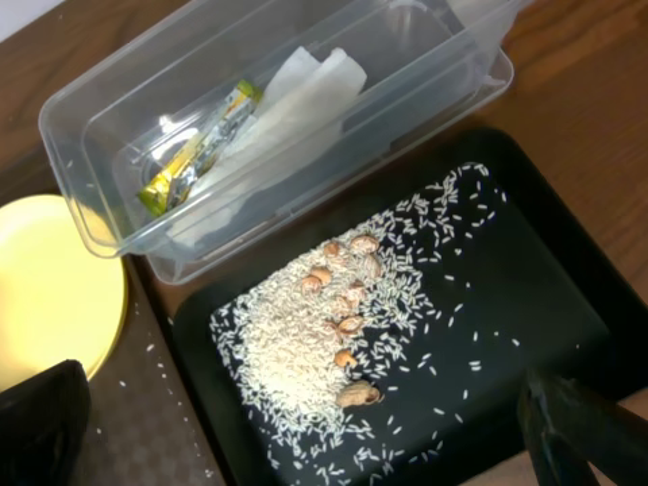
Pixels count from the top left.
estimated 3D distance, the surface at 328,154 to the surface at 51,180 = 274 millimetres
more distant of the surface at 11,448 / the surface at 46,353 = the surface at 46,353
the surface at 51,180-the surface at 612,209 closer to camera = the surface at 612,209
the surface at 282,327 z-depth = 331 millimetres
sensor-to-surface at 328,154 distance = 310 millimetres
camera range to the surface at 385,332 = 319 millimetres
